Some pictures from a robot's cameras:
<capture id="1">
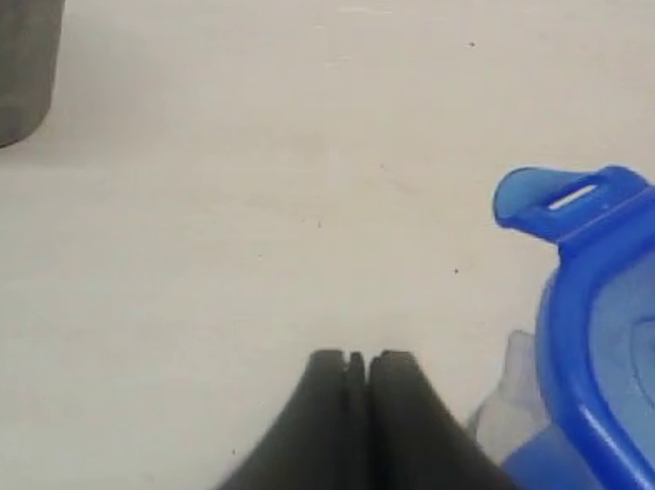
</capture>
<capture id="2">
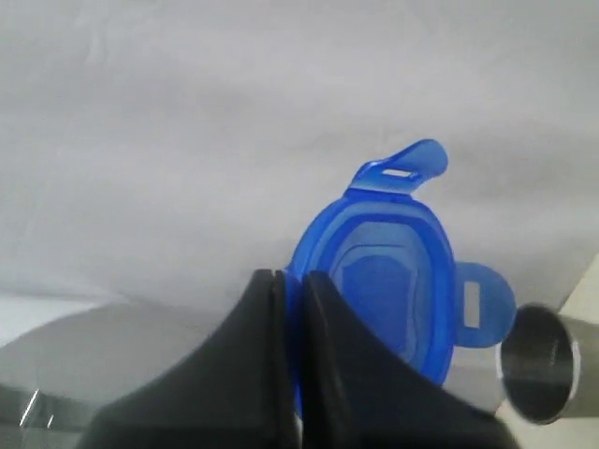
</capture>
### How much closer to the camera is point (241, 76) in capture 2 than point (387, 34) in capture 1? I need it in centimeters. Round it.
9

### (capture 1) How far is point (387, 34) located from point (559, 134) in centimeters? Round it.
11

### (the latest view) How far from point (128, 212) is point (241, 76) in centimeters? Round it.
16

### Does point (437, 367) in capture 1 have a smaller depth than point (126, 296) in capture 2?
Yes

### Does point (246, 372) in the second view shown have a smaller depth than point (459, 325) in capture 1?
Yes

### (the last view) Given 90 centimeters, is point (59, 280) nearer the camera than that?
Yes

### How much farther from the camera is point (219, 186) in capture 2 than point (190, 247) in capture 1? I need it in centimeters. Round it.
6

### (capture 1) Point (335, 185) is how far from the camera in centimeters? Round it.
38

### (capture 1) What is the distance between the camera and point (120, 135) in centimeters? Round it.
37

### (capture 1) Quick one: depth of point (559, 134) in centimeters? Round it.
44

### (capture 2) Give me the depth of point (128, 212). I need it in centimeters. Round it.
41

